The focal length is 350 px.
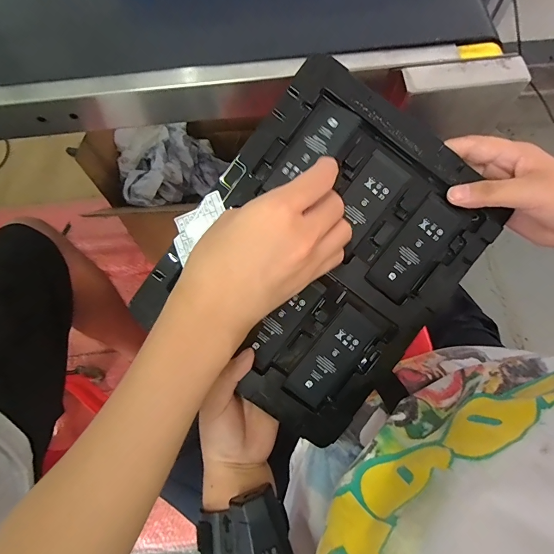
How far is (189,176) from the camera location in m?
0.838

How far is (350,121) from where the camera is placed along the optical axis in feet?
0.963

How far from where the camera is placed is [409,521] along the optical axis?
7.06 inches

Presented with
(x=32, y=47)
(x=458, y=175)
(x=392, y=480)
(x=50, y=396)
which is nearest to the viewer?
(x=392, y=480)

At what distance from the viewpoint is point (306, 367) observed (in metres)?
0.314

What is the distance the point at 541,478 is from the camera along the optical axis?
0.163m

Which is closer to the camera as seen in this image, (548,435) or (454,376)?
(548,435)

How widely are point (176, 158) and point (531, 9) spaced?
140.0cm

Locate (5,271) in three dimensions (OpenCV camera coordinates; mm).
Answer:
(-426, -9, 550)

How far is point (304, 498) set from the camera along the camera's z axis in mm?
334

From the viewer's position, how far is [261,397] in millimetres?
311

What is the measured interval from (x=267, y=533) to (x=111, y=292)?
62.7 centimetres

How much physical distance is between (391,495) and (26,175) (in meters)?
1.599

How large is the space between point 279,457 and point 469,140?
36.3 cm

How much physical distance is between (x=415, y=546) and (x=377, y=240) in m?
0.212

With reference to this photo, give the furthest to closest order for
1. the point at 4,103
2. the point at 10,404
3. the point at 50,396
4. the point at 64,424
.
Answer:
the point at 64,424 → the point at 50,396 → the point at 10,404 → the point at 4,103

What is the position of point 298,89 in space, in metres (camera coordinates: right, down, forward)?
(0.018, -0.157, 0.292)

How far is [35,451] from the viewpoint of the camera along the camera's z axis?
1.594 feet

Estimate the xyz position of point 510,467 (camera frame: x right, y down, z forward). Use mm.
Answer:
(116, 95, 174)

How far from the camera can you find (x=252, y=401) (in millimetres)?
317

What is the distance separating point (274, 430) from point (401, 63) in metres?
0.381

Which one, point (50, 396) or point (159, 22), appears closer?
point (50, 396)
